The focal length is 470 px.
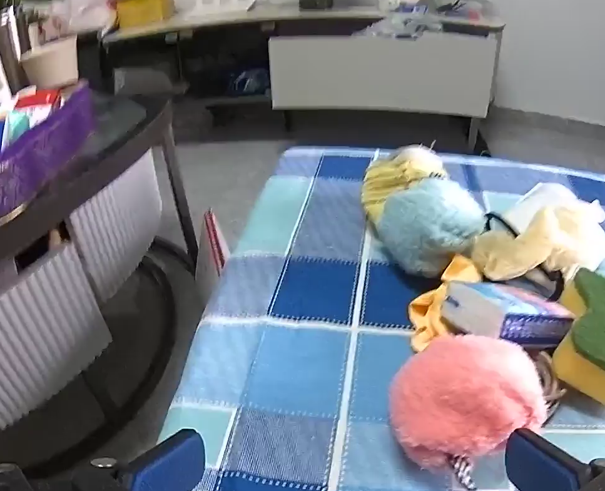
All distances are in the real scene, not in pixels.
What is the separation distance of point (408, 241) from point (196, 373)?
166mm

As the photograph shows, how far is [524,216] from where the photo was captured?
35.3 cm

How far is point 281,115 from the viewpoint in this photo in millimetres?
1630

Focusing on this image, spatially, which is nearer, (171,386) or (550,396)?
(550,396)

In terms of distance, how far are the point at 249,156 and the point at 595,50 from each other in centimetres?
131.5

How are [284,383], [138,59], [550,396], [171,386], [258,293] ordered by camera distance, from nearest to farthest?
[550,396], [284,383], [258,293], [171,386], [138,59]

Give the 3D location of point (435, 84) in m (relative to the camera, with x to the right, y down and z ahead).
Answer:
(0.348, -0.453, 1.194)

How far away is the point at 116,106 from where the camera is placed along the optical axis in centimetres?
59.2

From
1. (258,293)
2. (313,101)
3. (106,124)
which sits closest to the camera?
(258,293)

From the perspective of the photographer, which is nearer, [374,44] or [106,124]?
[106,124]

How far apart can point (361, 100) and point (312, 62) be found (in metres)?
0.175

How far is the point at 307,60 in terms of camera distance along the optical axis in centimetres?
121.0

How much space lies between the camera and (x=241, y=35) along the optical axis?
1.355m

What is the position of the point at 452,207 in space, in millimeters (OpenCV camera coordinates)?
(100, -27, 306)

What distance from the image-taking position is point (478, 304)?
0.820ft

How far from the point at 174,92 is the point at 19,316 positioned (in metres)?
1.244

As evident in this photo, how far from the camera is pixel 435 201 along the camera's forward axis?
30.6cm

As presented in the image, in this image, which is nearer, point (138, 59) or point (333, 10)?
point (333, 10)

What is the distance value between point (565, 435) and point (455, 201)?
6.71 inches

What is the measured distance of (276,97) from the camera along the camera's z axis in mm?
1297

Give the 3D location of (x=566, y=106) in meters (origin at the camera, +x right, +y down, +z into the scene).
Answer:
(1.009, -0.597, 1.583)

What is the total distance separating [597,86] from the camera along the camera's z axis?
58.50 inches

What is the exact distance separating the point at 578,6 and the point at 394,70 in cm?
83.0
